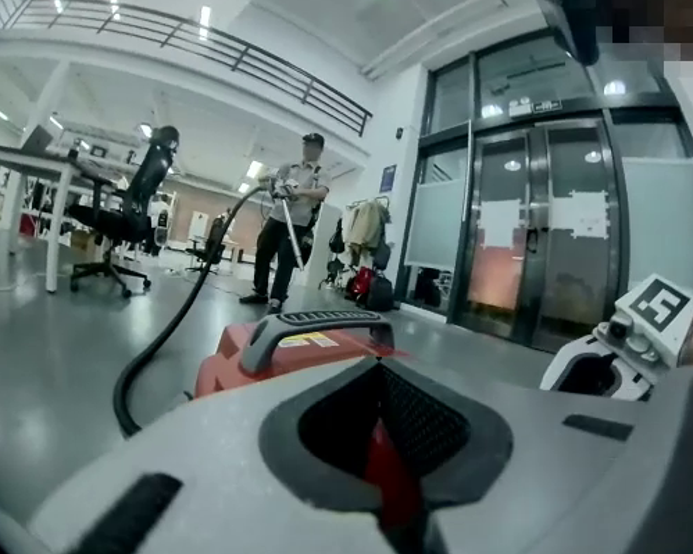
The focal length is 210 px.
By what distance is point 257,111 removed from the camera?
2422mm

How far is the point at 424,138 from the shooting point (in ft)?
9.07

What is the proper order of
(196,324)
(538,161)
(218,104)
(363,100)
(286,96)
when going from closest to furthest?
1. (196,324)
2. (538,161)
3. (218,104)
4. (286,96)
5. (363,100)

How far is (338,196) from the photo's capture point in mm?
4296

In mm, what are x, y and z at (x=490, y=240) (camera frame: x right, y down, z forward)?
(1605, -381, 1976)

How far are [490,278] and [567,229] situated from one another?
93.9 cm

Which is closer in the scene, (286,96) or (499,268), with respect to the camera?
(499,268)

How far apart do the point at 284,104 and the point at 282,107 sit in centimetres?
4.9

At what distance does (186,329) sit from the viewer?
988 mm

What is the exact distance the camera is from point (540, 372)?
95.8 cm

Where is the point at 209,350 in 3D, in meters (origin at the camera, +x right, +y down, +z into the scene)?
(-0.628, 0.341, 0.872)

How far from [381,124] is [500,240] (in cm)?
310.0

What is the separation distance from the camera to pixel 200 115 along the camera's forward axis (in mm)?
2558

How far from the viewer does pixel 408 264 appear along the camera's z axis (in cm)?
299.7

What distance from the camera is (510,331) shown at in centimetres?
174.6

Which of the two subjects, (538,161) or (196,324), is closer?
(196,324)

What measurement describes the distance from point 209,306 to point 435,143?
3440mm

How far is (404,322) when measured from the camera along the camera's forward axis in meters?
2.10

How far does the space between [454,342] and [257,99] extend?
3.94 meters

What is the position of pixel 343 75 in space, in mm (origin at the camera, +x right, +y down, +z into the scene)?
(-195, -4079, 3176)

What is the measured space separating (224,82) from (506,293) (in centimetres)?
446.5

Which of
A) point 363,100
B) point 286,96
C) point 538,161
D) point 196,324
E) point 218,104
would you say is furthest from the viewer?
point 363,100

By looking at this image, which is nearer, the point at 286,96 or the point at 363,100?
the point at 286,96
